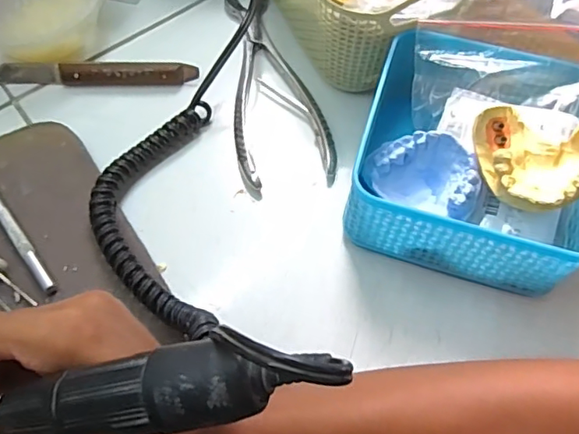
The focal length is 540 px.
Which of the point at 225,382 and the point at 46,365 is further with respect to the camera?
the point at 46,365

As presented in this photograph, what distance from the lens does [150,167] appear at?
362mm

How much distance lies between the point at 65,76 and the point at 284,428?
11.58 inches

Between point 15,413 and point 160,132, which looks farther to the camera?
point 160,132

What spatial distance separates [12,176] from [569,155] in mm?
341

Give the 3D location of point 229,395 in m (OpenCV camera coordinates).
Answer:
(-0.019, 0.056, 0.174)

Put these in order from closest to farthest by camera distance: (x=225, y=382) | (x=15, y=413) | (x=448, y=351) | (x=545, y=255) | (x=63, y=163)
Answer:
1. (x=225, y=382)
2. (x=15, y=413)
3. (x=545, y=255)
4. (x=448, y=351)
5. (x=63, y=163)

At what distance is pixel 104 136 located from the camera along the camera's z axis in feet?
1.210

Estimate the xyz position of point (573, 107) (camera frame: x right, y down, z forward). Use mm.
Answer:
(167, -64, 321)

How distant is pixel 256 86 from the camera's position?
0.389m

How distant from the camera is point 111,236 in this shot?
0.325 m

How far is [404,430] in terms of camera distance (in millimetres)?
245

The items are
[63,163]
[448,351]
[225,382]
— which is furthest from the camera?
[63,163]

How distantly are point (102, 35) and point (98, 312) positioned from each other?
0.902 feet

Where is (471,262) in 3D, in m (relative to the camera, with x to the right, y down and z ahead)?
(0.102, 0.025, 0.311)

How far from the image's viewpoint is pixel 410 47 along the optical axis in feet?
1.116

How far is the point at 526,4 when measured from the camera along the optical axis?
0.317 metres

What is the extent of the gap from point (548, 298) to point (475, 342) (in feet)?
0.170

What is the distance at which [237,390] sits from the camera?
0.174m

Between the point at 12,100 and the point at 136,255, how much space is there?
169 mm

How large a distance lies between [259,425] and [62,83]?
0.292 m

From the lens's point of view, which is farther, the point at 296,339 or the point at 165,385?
the point at 296,339

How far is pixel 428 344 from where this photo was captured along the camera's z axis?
0.313m
